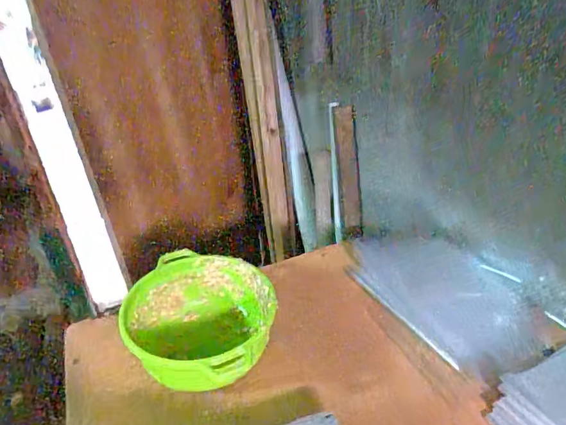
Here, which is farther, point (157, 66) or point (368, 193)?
point (368, 193)

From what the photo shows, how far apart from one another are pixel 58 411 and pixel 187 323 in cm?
20.7

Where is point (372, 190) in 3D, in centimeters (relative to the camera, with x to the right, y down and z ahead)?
(25.3, -6.2, 126.8)

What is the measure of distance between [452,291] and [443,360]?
0.199 m

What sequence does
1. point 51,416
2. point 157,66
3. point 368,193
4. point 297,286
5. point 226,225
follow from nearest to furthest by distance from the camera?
point 157,66 → point 51,416 → point 297,286 → point 226,225 → point 368,193

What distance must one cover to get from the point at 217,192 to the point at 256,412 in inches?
20.86

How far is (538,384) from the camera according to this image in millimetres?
604

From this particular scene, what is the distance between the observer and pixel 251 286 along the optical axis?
2.272ft

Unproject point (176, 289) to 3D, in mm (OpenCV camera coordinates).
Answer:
(-167, 121, 700)

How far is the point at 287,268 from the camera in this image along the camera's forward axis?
0.831m

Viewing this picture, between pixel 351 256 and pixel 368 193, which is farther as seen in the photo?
pixel 368 193

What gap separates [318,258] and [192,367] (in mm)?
361

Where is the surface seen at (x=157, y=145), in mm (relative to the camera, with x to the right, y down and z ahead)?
(-238, -127, 851)

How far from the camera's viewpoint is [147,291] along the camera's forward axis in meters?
0.662

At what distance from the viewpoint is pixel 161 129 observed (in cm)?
79.7

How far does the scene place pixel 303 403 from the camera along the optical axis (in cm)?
61.3

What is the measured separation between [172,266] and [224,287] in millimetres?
93

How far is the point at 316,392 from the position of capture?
627mm

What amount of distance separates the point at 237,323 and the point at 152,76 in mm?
390

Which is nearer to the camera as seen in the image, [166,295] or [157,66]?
[157,66]

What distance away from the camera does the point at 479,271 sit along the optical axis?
81.2cm

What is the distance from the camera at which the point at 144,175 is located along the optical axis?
0.946 m

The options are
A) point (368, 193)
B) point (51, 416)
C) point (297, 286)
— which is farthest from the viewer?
point (368, 193)
